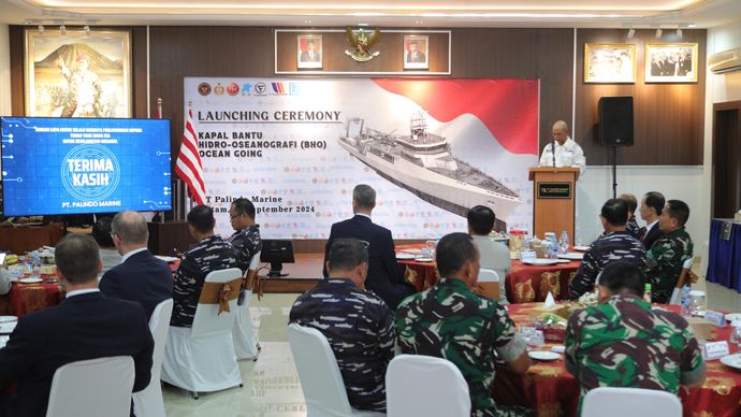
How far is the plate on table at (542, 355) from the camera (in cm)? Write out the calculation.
Edge pixels: (528, 355), (561, 356)
Actual span ≈ 13.6 cm
Span in the image = √((561 - 528)² + (356 - 355)²) = 33 px
Focal length ≈ 810 px
Depth = focal length · actual span / span in the image = 810 · 13.6 / 33 = 333.8 cm
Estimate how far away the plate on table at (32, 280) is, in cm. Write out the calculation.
Edge pixels: (18, 280), (43, 280)
Actual span ≈ 17.8 cm
Span in the image = 43 - 18 = 25 px
Depth = focal length · actual span / span in the image = 810 · 17.8 / 25 = 576.7 cm
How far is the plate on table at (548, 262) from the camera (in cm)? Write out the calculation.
Edge pixels: (520, 261), (570, 261)
Actual span ≈ 38.8 cm
Span in the image = 570 - 520 = 50 px
Depth = focal length · actual span / span in the image = 810 · 38.8 / 50 = 628.6 cm
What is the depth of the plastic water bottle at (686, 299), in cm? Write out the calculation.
Edge pixels: (685, 285), (685, 316)
Actual span ≈ 15.7 cm
Span in the image = 316 - 285 = 31 px
Depth = focal length · actual span / span in the image = 810 · 15.7 / 31 = 410.2 cm
